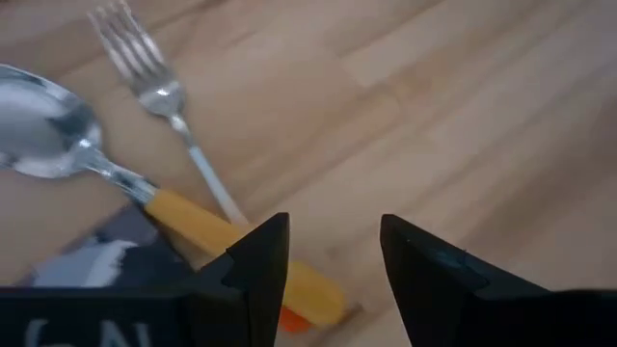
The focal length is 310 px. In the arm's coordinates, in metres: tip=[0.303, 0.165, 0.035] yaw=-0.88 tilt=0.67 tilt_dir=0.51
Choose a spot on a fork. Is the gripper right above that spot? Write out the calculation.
Fork: pixel (145, 66)
Going straight down, the gripper lands at: (319, 244)
Error right in the picture ≈ -0.091 m
Error up in the picture ≈ 0.087 m
Picture right, in the arm's axes = (cos(yaw), sin(yaw)) = (cos(-0.88), sin(-0.88)) = (0.637, -0.771)
Picture up, in the arm's axes = (-sin(yaw), cos(yaw)) = (0.771, 0.637)
Move = error right * picture right + error up * picture up = -0.091 * (0.637, -0.771) + 0.087 * (0.771, 0.637) = (0.009, 0.126) m
New position = tip + move = (0.303, 0.165) + (0.009, 0.126) = (0.312, 0.291) m
Distance to move = sqrt(0.009^2 + 0.126^2) = 0.126 m
Lined up (within 0.02 m)? 0.126 >= 0.02, so no
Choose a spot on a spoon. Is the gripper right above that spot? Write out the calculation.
Spoon: pixel (58, 130)
Going straight down, the gripper lands at: (319, 244)
Error right in the picture ≈ -0.120 m
Error up in the picture ≈ 0.047 m
Picture right, in the arm's axes = (cos(yaw), sin(yaw)) = (cos(-0.88), sin(-0.88)) = (0.637, -0.771)
Picture up, in the arm's axes = (-sin(yaw), cos(yaw)) = (0.771, 0.637)
Move = error right * picture right + error up * picture up = -0.120 * (0.637, -0.771) + 0.047 * (0.771, 0.637) = (-0.040, 0.122) m
New position = tip + move = (0.303, 0.165) + (-0.040, 0.122) = (0.263, 0.287) m
Distance to move = sqrt((-0.040)^2 + 0.122^2) = 0.128 m
Lined up (within 0.02 m)? 0.128 >= 0.02, so no
